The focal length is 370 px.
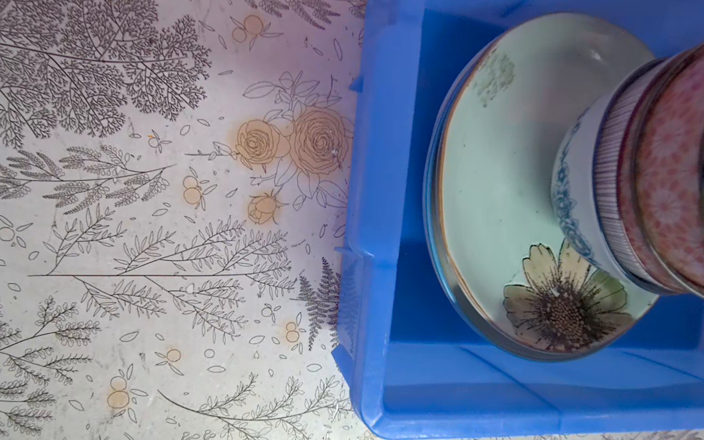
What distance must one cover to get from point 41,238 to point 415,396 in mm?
229

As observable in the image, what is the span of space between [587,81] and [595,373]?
0.179m

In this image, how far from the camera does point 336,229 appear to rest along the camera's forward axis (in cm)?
25.6

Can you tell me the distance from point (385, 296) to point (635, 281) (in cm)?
13.9

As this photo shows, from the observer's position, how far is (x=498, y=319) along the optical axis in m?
0.233

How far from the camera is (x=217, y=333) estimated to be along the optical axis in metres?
0.232

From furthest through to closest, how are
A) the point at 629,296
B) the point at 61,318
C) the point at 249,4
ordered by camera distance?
the point at 629,296, the point at 249,4, the point at 61,318

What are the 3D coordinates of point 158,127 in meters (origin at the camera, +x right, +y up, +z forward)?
(-0.120, 0.052, 0.221)

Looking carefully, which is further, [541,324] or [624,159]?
[541,324]

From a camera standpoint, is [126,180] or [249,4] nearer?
[126,180]

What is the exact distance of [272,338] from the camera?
0.243m

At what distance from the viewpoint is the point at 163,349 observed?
22.1 cm

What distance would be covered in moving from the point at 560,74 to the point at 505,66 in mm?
43

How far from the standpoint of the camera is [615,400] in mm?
214

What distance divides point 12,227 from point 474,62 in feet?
0.937

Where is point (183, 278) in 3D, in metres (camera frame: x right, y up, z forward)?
(-0.110, -0.036, 0.225)

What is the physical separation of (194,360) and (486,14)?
0.290 metres

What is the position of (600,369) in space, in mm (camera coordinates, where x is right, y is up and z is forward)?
(169, -97, 263)

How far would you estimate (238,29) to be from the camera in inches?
9.27

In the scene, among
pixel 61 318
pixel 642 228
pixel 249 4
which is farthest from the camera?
pixel 249 4

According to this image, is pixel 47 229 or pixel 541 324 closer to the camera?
pixel 47 229

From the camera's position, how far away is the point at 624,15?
26.5cm

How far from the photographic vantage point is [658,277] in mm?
191
